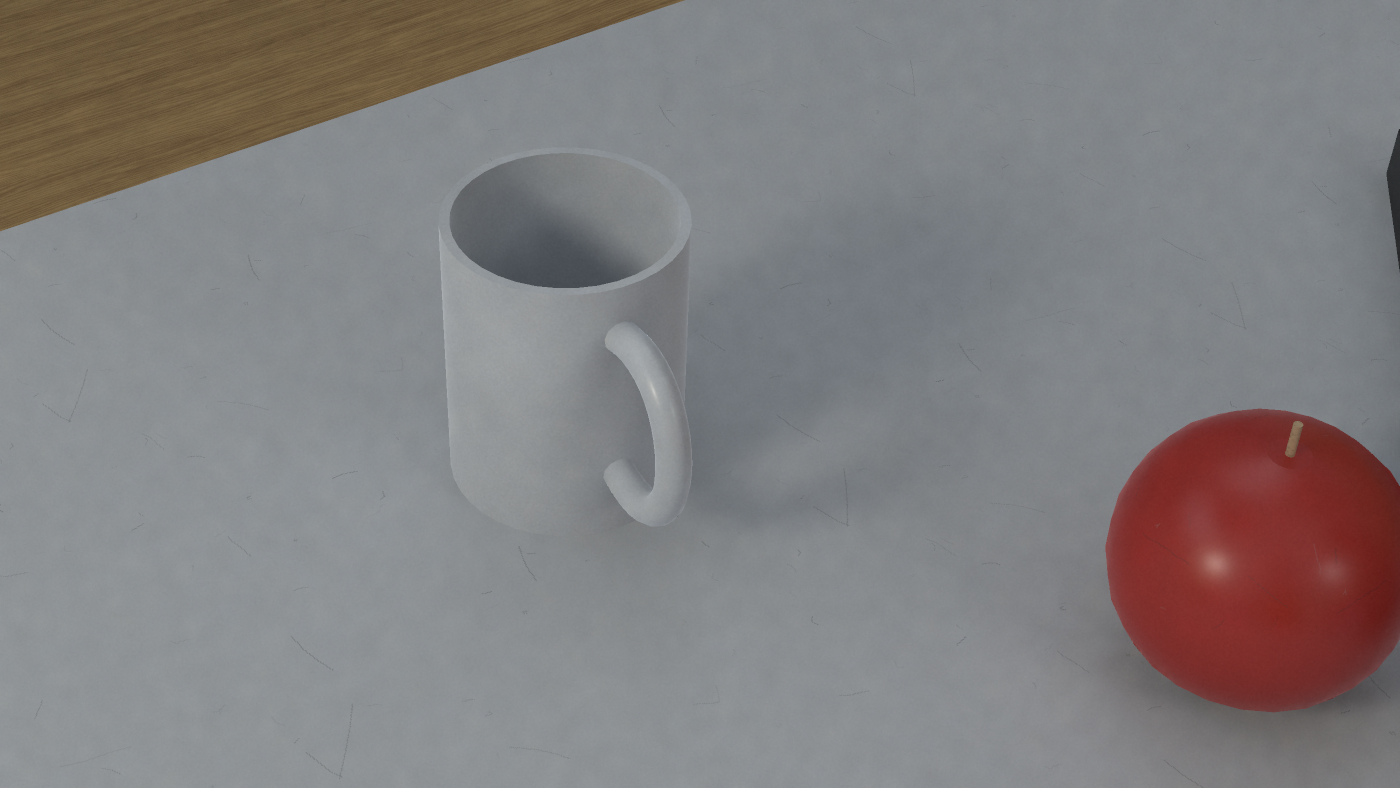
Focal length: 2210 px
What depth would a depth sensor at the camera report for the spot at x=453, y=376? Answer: Estimated at 631 millimeters.
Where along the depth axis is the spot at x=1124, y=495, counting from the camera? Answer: The spot at x=1124, y=495 sits about 591 millimeters away.
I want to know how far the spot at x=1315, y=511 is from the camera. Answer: Roughly 557 millimeters from the viewpoint.
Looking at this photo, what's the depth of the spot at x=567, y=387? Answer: It's roughly 608 millimeters from the lens.
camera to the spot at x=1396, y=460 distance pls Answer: Around 683 millimeters.
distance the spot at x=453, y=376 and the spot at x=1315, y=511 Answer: Best guess: 240 millimeters.
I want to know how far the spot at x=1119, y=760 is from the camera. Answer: Its depth is about 587 millimeters.
